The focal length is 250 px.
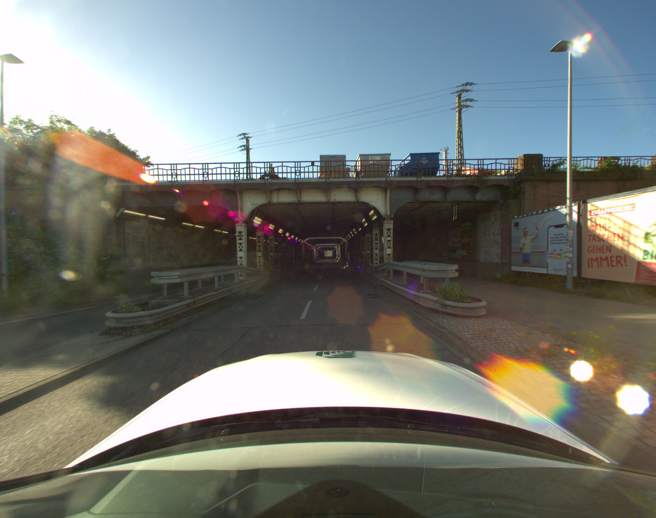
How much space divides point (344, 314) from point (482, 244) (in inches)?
474

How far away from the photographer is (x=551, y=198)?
41.1 ft

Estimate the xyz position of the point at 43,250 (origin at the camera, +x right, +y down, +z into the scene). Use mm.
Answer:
(-12729, -316, 10824)

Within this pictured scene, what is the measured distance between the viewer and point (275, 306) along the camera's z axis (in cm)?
845

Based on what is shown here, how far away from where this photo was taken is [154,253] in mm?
15075

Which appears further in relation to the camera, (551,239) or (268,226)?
(268,226)

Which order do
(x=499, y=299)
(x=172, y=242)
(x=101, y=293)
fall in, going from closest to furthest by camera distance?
1. (x=499, y=299)
2. (x=101, y=293)
3. (x=172, y=242)

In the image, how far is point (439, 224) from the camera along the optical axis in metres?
20.5

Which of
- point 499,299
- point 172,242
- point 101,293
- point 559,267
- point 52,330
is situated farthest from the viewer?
point 172,242

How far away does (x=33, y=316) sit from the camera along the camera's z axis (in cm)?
787

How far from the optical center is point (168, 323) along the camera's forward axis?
6.22 metres

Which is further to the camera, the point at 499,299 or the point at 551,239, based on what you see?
the point at 551,239

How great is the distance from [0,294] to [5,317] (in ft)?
4.98

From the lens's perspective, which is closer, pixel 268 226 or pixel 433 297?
pixel 433 297

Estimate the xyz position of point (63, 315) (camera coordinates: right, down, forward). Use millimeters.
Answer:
(-8611, 1822, 7841)

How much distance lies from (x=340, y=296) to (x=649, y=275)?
9.28 meters

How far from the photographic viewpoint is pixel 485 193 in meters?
13.2

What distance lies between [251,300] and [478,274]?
13254 mm

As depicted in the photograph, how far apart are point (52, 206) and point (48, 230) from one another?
1237 millimetres

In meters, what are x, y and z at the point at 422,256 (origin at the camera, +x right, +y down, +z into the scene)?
(8.97, -0.14, 24.57)

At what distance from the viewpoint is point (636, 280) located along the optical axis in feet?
23.4

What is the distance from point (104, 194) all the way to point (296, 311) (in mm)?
12469

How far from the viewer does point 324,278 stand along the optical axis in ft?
63.6
